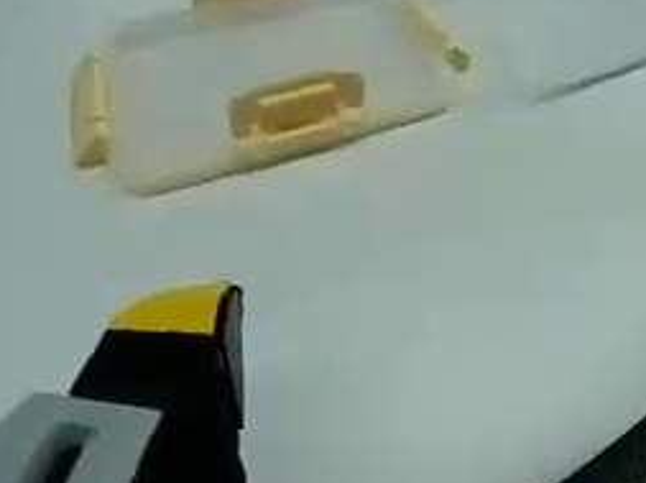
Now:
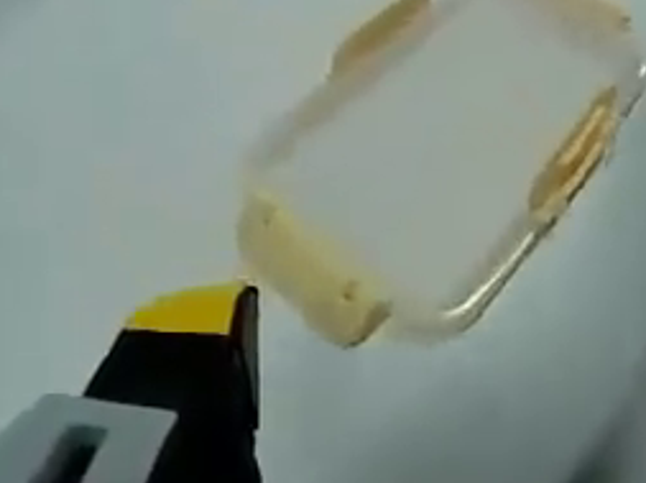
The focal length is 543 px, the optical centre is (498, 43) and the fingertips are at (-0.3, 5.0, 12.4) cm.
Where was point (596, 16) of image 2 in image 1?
[433, 48]
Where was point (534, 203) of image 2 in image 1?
[237, 130]
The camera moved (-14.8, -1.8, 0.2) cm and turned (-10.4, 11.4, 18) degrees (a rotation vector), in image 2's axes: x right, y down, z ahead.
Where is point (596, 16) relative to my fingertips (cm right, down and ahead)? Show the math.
In image 1: (433, 48)
Lens distortion: small
With the camera's turn undone = (433, 48) rotated by (10.4, -11.4, -18) degrees = (308, -13)
Shift in x = 308 - 596 = -288 px
Pixels from centre = 308 - 498 = -190 px
Depth = (focal length * move right - pixels from centre * move ahead) / shift = (543 * (-14.8) - (-190) * 0.2) / (-288) = (-8036.4 - (-38)) / (-288) = -7998.4 / (-288) = 27.8 cm
Right of the camera = (x - centre x) * depth / focal length = (596 - 498) * 27.8 / 543 = 5.0 cm
Down from the camera = (y - centre y) * depth / focal length = (16 - 43) * 27.8 / 543 = -1.4 cm
From the fingertips = (right, down, depth) - fingertips = (5.0, -1.4, 27.8) - (-0.3, 5.0, 12.4) = (5.3, -6.4, 15.4) cm
Is that point where the fingertips would close? no
